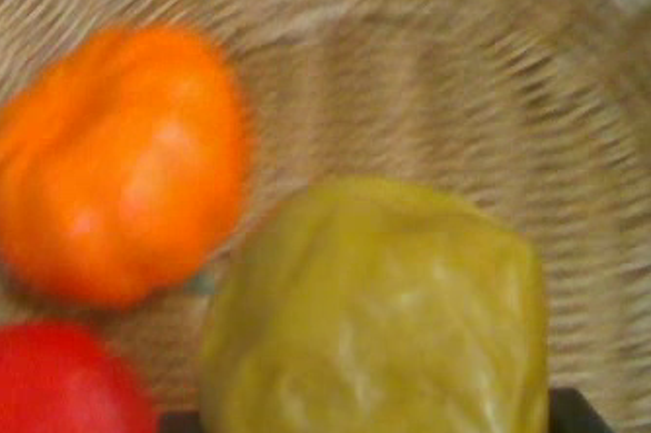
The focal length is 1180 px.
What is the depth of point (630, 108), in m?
0.33
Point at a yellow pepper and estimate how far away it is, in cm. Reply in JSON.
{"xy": [377, 402], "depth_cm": 15.7}
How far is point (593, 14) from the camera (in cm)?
33.0
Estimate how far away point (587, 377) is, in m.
0.32
